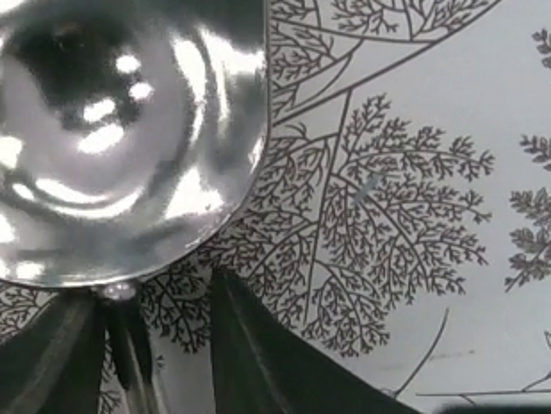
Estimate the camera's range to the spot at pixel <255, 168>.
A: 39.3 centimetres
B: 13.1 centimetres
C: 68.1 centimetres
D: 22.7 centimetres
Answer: B: 13.1 centimetres
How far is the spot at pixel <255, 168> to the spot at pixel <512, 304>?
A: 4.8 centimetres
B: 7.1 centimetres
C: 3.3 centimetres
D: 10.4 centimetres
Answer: B: 7.1 centimetres
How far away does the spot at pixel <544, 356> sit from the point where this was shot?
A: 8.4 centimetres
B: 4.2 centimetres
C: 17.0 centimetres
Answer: C: 17.0 centimetres
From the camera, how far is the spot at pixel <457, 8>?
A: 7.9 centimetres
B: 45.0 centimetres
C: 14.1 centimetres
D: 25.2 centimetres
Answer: C: 14.1 centimetres
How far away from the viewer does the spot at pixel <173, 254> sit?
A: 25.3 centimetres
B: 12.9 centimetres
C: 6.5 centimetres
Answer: B: 12.9 centimetres
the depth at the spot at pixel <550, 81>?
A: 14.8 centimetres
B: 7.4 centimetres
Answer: A: 14.8 centimetres
